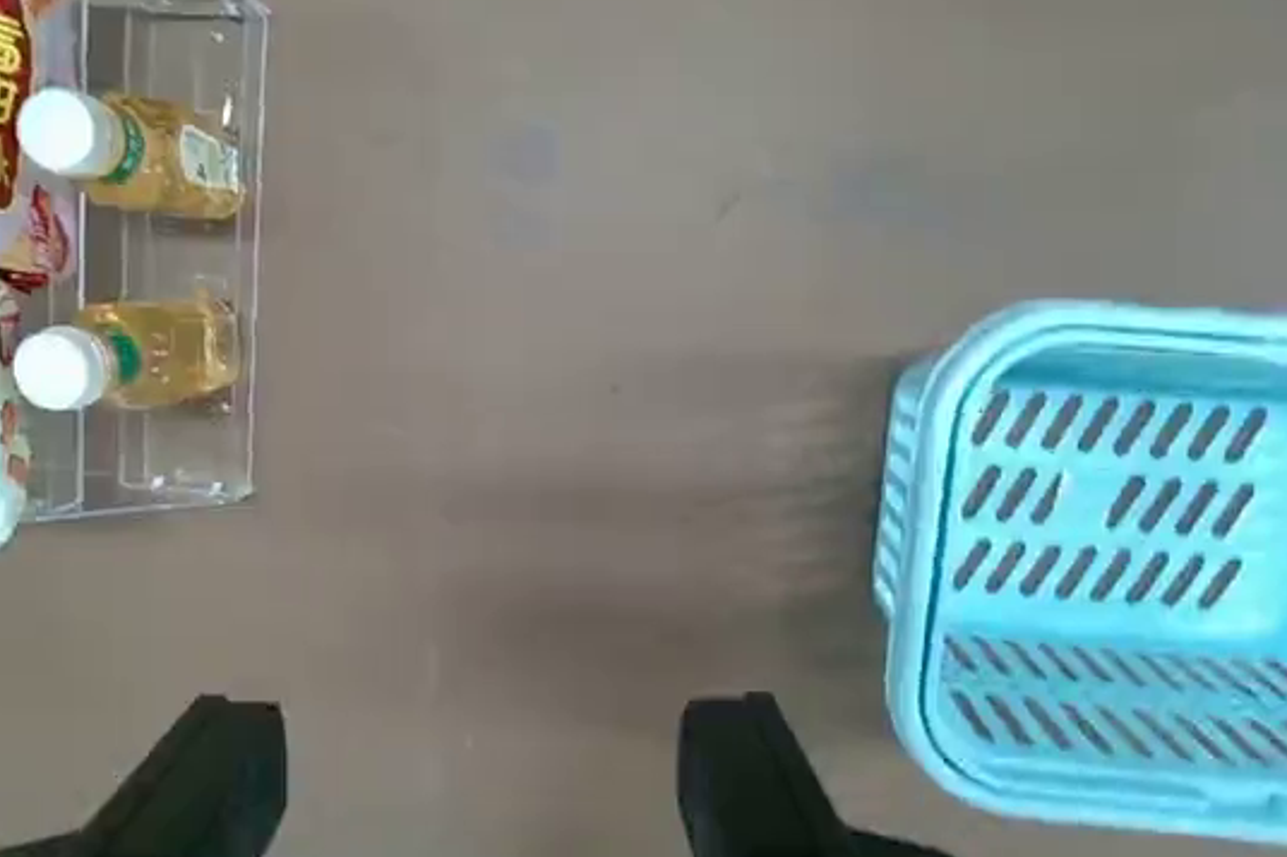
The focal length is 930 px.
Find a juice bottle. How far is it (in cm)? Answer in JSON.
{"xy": [138, 150], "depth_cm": 47.2}
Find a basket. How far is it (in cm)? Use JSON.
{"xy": [1093, 579], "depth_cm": 58.0}
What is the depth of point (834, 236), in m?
0.567
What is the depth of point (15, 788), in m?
0.661
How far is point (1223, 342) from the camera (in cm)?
39.0
